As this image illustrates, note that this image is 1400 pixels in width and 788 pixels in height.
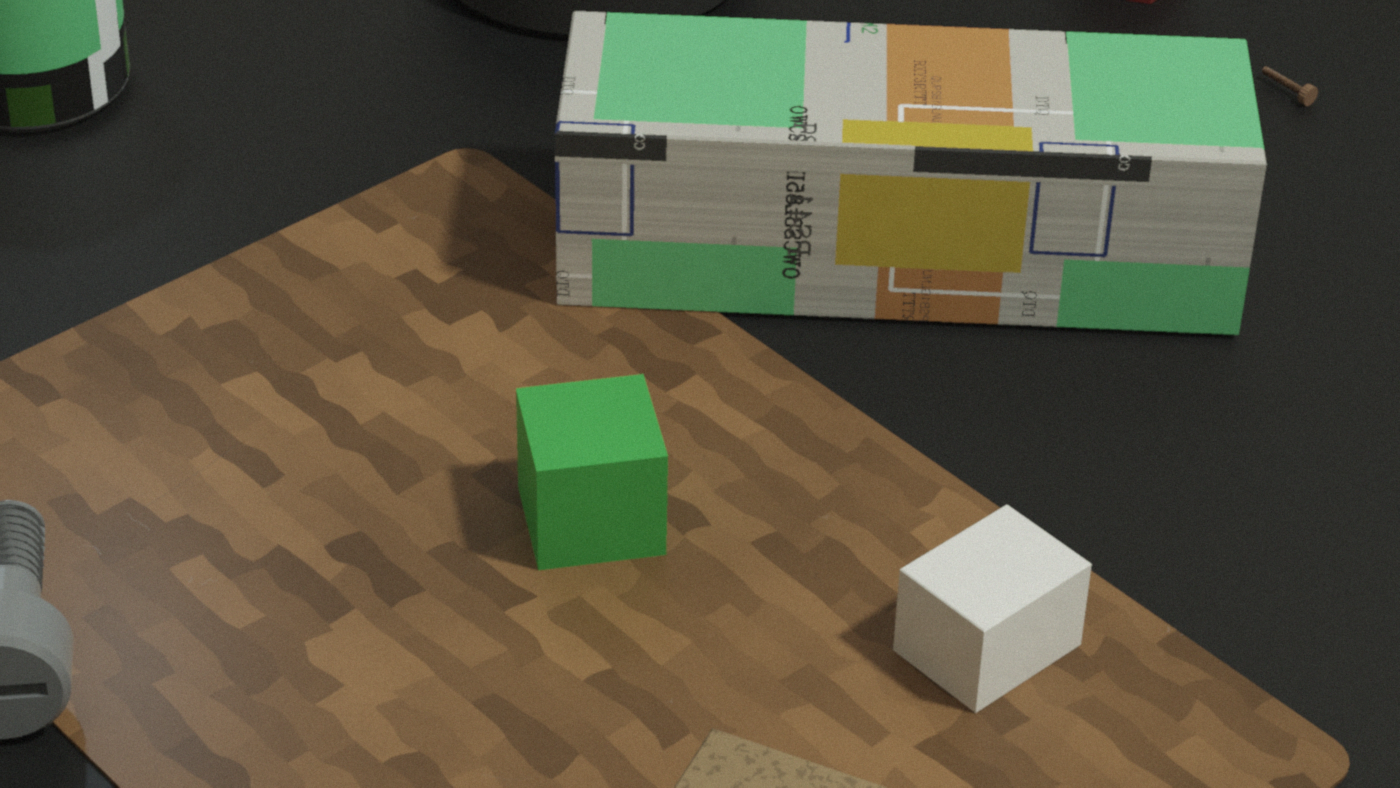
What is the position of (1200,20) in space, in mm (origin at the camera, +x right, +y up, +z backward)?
(180, 134, -1118)

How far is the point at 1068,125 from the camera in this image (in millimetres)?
943

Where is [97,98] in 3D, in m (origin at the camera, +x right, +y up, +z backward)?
(-0.204, 0.100, -1.050)

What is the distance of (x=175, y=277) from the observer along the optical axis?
98.7cm

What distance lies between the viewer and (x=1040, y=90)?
0.958 metres

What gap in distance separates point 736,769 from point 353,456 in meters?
0.229

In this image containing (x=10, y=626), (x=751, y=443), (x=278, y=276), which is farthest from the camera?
(x=278, y=276)

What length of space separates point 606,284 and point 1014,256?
0.127 m

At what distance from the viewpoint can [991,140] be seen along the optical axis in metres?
0.936

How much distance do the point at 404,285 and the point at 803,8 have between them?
0.215m

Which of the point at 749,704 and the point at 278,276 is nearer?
the point at 749,704

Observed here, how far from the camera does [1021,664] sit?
33.23 inches

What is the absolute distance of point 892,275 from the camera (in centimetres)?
96.3

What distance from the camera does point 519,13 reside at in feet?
3.592

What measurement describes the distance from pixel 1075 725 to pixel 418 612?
18.4 centimetres

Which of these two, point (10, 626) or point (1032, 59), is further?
point (1032, 59)

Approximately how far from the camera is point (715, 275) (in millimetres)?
967
